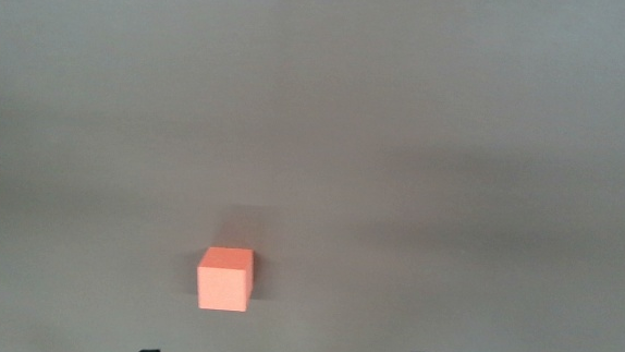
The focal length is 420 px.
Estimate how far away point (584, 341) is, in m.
0.64
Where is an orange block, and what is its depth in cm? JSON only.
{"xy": [225, 269], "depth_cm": 53.6}
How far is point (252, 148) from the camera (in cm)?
53.6
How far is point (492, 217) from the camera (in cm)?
56.8
